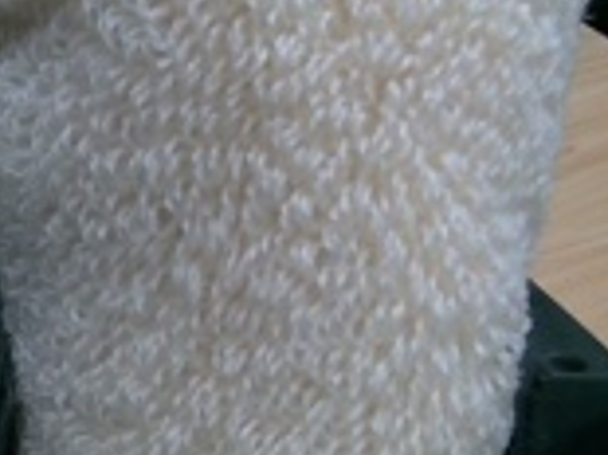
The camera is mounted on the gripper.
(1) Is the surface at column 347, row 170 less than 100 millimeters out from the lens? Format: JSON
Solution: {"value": true}
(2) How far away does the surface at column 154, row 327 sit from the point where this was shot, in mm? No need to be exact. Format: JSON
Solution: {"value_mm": 72}
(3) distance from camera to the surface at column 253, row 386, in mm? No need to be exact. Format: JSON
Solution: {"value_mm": 72}
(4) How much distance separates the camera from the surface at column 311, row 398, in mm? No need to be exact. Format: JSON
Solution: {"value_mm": 73}
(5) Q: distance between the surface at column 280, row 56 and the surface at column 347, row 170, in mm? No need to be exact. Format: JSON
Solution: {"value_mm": 11}
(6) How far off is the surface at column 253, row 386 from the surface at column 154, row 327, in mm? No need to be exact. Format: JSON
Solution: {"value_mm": 10}
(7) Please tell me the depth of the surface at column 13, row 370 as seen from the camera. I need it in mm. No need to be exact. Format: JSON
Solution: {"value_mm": 76}
